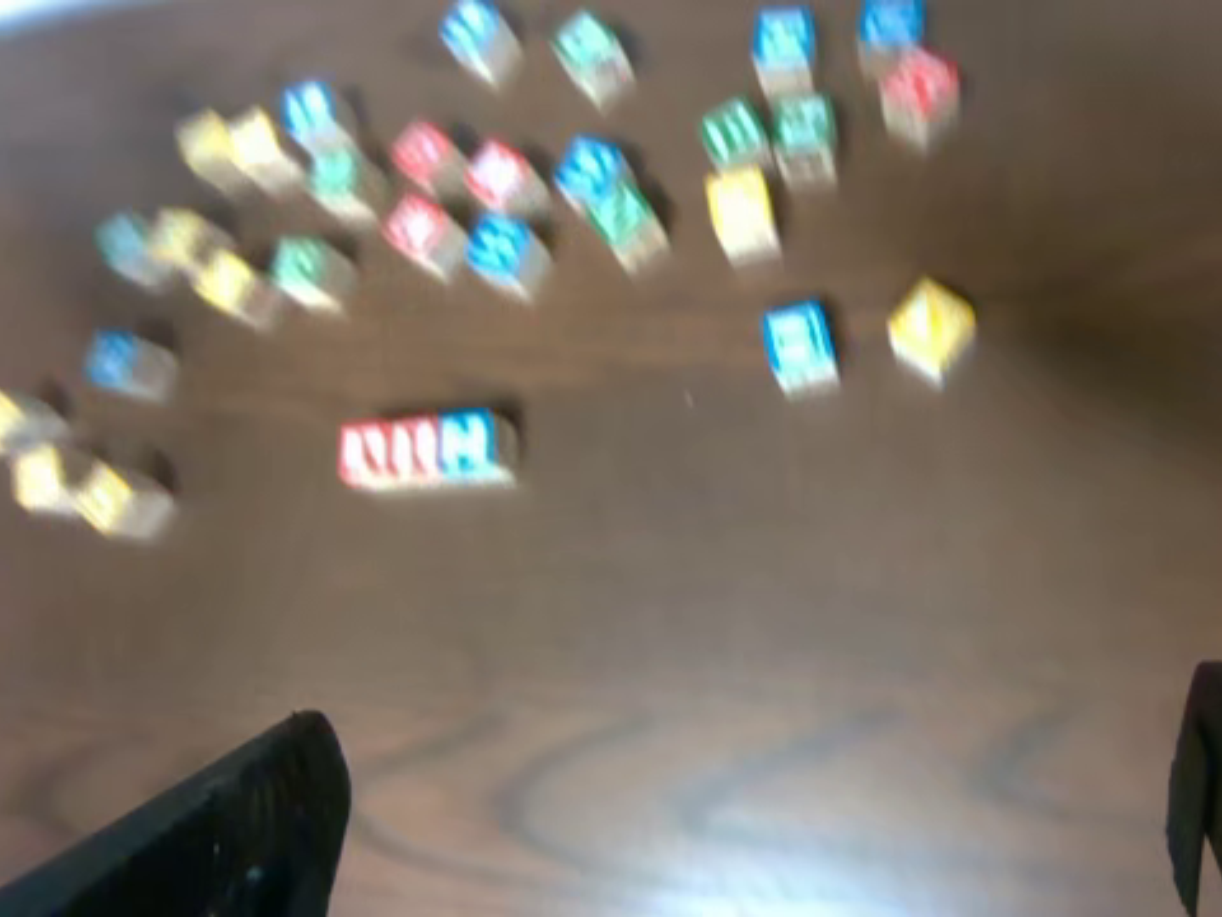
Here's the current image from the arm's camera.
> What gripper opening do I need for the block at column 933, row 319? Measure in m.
around 0.037 m
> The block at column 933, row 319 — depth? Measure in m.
around 0.391 m
